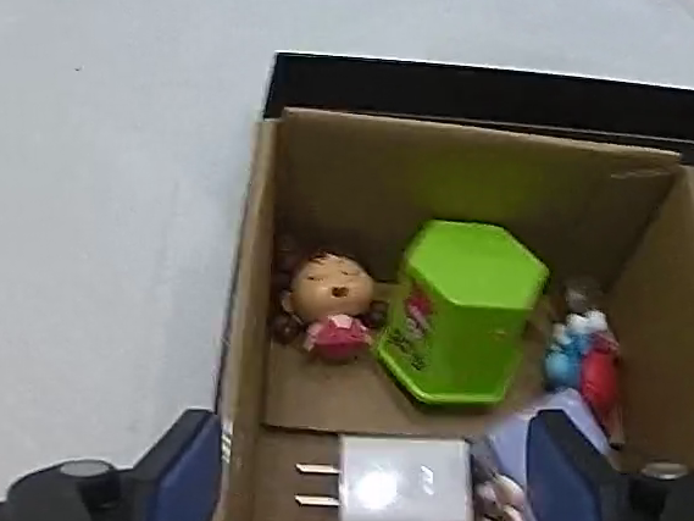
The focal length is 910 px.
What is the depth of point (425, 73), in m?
0.40
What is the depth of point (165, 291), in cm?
36.2
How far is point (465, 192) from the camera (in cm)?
31.8
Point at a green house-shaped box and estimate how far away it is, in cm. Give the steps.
Position in the image: (471, 283)
Edge pixels: (429, 403), (489, 224)
Span in the image = sqrt((489 - 429)**2 + (403 - 224)**2) = 189 px
True span ~ 6.7 cm
Depth = focal length * true span / span in the image = 910 * 6.7 / 189 = 32.3 cm
